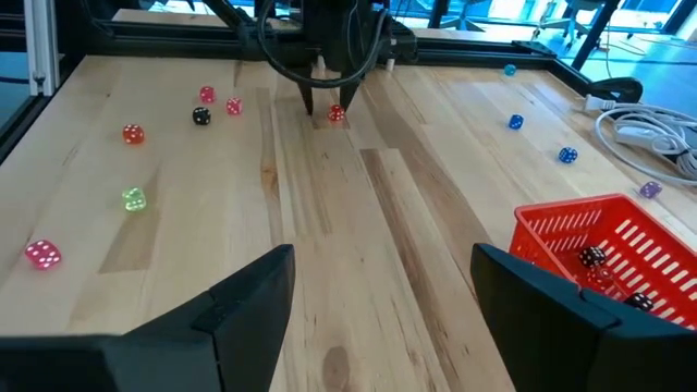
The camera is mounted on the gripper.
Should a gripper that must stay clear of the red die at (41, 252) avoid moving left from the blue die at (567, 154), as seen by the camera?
yes
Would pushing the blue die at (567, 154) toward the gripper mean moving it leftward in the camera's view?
yes
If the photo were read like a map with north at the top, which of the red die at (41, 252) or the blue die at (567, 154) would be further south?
the red die
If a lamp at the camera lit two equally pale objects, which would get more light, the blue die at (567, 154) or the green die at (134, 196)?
the green die
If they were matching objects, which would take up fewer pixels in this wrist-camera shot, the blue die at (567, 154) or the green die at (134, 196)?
the blue die
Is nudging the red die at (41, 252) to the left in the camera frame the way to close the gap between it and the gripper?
no
